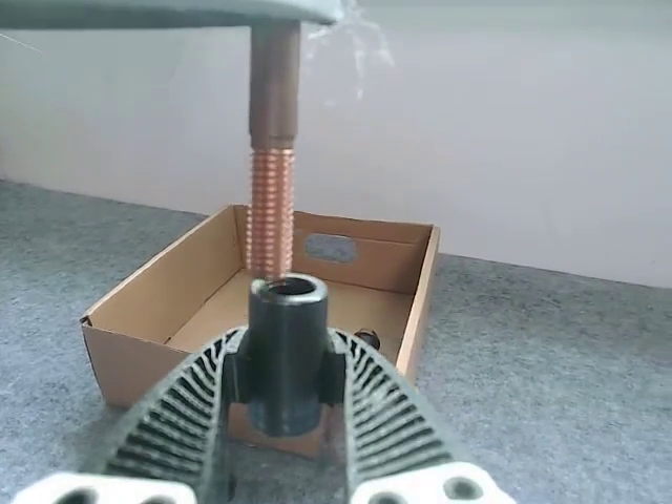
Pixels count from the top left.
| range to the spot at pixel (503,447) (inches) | 10.5 |
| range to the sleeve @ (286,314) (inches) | 4.2 |
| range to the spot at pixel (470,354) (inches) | 13.4 |
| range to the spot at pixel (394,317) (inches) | 14.9 |
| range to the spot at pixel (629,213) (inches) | 15.6 |
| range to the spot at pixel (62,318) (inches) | 15.2 |
